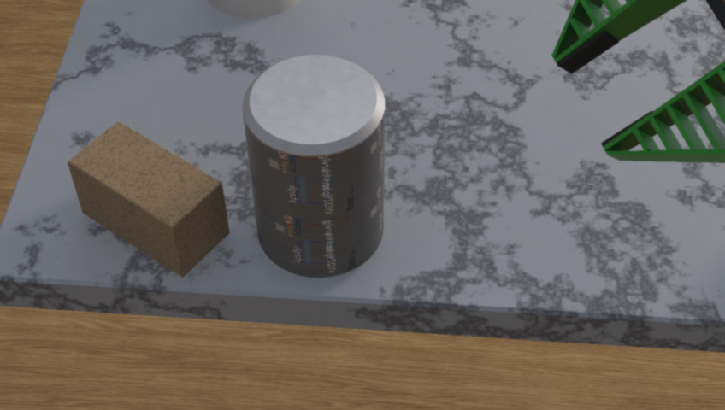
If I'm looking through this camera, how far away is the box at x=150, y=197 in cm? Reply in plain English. The range from the camera to the box at x=150, y=197 is 63.4 cm.
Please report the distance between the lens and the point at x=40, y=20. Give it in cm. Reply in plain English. The distance from the camera to the point at x=40, y=20 is 219.0 cm.
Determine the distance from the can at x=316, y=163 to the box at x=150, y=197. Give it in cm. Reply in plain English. Between the can at x=316, y=163 and the box at x=150, y=197, the distance is 11.1 cm.
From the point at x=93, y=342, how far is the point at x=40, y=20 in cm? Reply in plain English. The distance separating the point at x=93, y=342 and the point at x=40, y=20 is roughly 76.4 cm.
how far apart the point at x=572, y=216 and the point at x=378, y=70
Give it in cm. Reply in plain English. The segment joining the point at x=572, y=216 and the point at x=378, y=70 has a length of 17.1 cm.
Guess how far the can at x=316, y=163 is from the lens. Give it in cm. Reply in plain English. The estimated depth of the can at x=316, y=163 from the camera is 57.7 cm.
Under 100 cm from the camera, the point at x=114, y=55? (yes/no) Yes.
